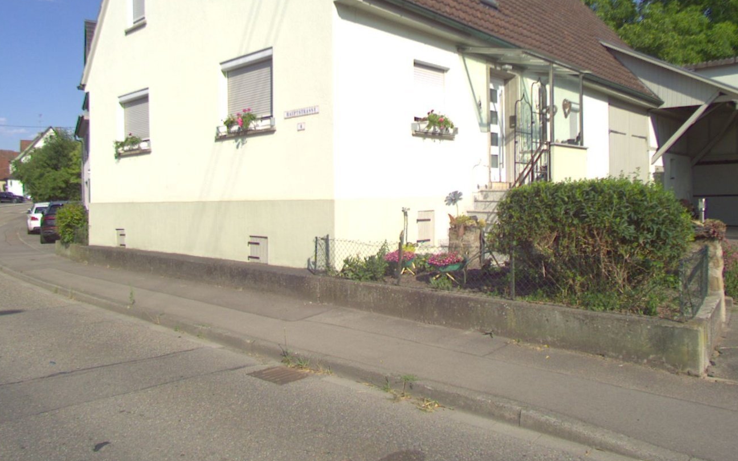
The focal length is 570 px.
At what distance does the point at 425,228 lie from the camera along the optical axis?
31.2 ft

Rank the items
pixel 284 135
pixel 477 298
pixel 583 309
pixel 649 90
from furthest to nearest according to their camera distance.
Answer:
1. pixel 649 90
2. pixel 284 135
3. pixel 477 298
4. pixel 583 309

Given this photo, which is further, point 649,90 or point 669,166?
point 669,166

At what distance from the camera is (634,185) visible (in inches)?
689

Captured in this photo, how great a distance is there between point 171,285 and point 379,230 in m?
4.26

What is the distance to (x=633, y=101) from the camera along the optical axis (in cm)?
1600

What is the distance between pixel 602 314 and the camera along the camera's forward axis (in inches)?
228

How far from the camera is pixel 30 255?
24.2 meters

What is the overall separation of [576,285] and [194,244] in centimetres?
720

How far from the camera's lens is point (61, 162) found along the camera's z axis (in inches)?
1699

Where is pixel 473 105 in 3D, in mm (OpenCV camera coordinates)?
(1963, -2283, 10674)

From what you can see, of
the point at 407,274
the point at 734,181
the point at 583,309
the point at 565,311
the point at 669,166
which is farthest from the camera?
the point at 734,181

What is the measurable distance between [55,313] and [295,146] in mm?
5343

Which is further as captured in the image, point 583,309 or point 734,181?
point 734,181

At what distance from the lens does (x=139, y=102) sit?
11771mm

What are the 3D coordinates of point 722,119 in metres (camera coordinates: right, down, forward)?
(13.08, -4.03, 21.52)

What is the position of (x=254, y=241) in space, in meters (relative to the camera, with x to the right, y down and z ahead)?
(-1.87, 0.18, 9.19)

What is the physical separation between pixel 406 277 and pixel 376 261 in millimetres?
1183

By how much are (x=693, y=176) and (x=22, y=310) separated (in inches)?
879

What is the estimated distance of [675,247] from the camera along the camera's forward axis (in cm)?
529

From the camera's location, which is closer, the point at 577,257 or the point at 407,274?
the point at 577,257

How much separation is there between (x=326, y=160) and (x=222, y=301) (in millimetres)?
2972

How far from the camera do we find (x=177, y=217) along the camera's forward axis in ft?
35.7
